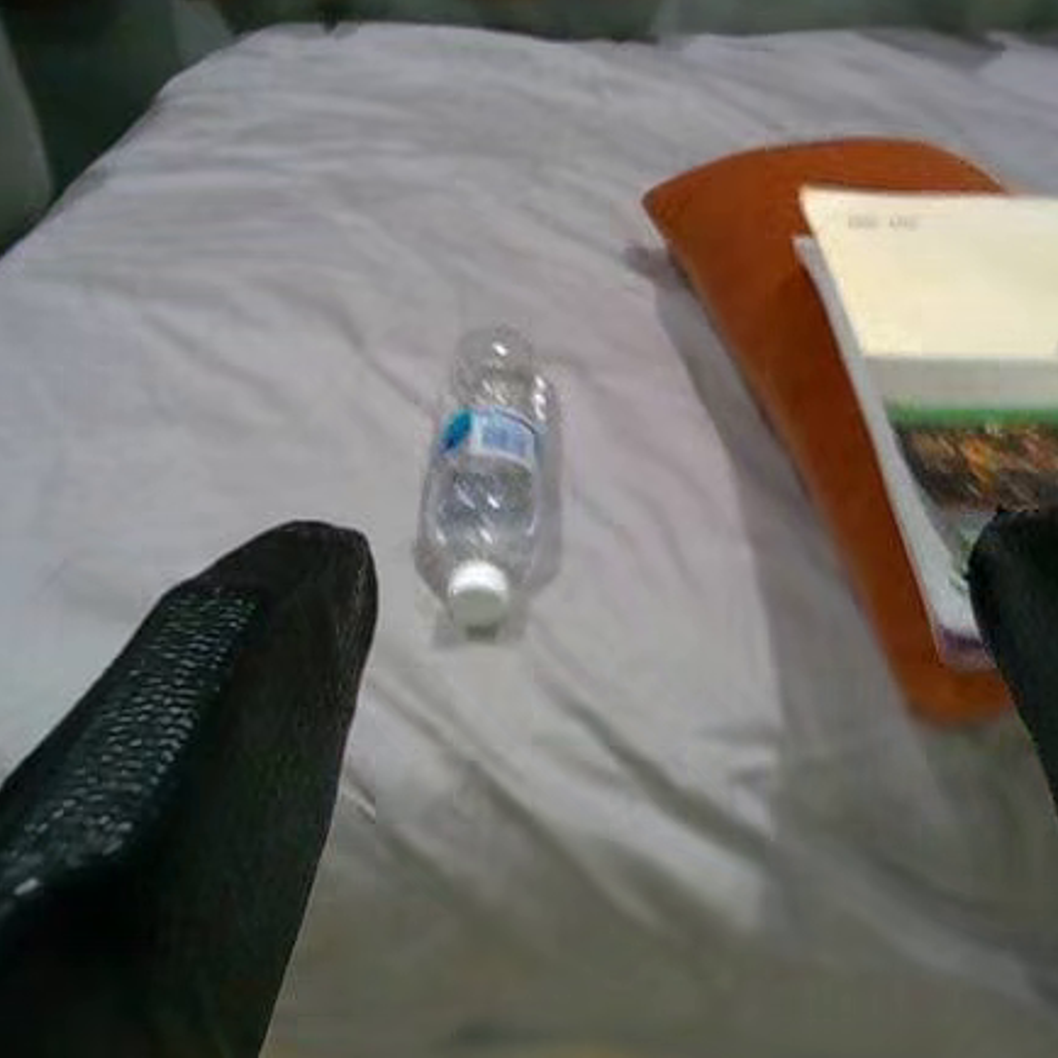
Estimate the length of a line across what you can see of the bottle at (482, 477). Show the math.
Physical size ≈ 5.9 cm
Endpoints: (427, 473), (541, 482)
Size in pixels = √((541 - 427)² + (482 - 473)²) = 114 px
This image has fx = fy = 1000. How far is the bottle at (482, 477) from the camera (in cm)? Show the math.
Depth = focal length × physical size / size in pixels = 1000 × 5.9 / 114 = 51.8 cm
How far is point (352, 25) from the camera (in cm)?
110.1
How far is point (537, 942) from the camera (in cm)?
41.6
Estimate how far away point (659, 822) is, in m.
0.409
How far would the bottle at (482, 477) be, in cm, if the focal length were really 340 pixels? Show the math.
Depth = focal length × physical size / size in pixels = 340 × 5.9 / 114 = 17.6 cm
